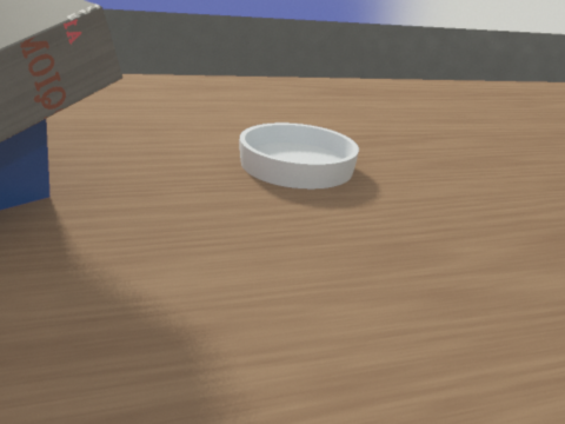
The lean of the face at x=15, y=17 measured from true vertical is 72 deg.
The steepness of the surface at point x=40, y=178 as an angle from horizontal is 90 deg.
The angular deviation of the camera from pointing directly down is 65 deg.
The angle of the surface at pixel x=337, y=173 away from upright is 6 deg.
